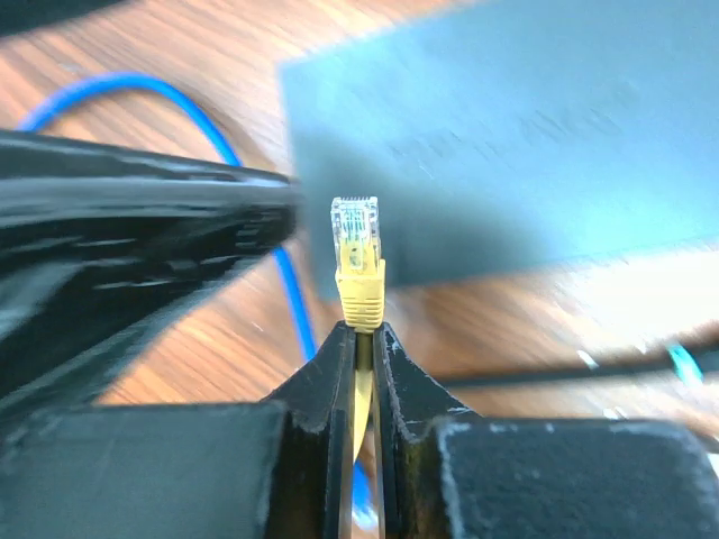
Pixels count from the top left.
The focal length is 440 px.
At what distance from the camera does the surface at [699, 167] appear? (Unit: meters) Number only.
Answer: 0.141
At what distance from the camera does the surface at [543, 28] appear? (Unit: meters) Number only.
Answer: 0.151
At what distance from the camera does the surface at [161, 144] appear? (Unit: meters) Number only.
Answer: 0.229
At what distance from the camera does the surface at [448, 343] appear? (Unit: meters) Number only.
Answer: 0.193
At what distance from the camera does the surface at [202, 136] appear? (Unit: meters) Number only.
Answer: 0.222
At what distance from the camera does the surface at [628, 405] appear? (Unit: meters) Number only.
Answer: 0.174
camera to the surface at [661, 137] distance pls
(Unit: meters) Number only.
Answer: 0.143
